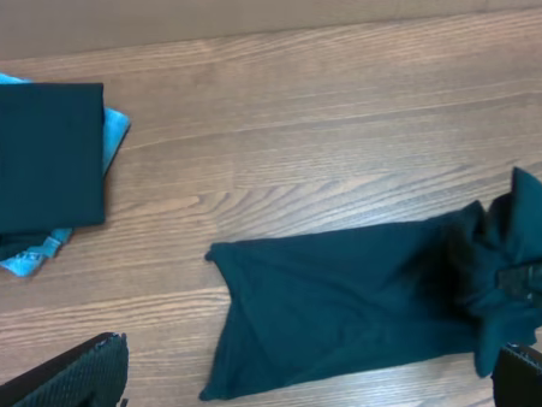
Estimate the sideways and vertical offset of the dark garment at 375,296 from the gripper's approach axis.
7.4 cm right, 22.2 cm down
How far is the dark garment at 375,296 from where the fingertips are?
39.1 cm
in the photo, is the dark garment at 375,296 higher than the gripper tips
yes
